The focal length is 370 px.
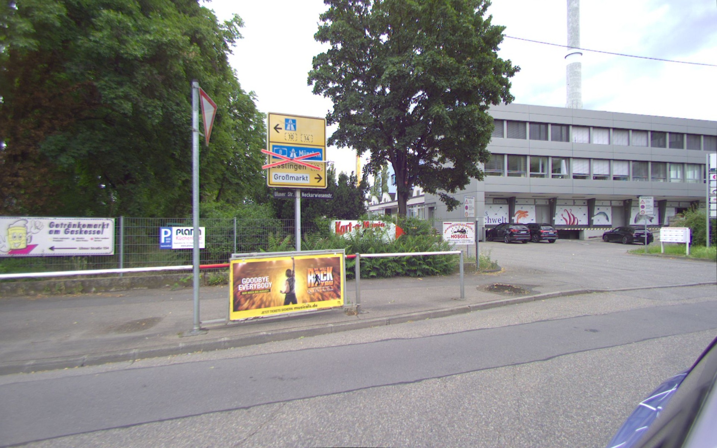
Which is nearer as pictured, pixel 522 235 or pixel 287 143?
pixel 287 143

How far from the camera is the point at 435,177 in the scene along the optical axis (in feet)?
42.6

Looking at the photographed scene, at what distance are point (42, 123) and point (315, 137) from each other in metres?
7.82

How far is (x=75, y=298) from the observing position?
738cm

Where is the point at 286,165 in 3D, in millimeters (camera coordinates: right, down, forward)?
(-1637, -1270, 9069)

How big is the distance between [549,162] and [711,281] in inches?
1064

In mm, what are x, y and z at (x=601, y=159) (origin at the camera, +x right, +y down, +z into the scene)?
(24837, -5831, 37120)

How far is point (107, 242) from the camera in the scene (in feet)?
32.4

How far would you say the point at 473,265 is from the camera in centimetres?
1163

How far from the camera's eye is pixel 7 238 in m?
7.82

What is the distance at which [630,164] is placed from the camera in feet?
124

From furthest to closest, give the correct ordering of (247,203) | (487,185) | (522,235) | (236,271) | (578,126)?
1. (578,126)
2. (487,185)
3. (522,235)
4. (247,203)
5. (236,271)

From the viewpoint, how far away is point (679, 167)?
130ft

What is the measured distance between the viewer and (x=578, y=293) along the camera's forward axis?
8.73 m

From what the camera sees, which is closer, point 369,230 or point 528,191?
point 369,230

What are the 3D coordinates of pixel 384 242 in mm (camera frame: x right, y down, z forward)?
(888, 644, 10665)

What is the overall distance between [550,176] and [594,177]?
5064 millimetres

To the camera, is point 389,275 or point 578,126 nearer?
point 389,275

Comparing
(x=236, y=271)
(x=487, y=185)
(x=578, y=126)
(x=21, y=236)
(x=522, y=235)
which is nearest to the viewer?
(x=236, y=271)

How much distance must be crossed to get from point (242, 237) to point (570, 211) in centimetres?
3935

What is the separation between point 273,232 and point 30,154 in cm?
691

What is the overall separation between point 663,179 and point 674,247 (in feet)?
81.3

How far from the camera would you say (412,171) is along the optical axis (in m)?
13.2
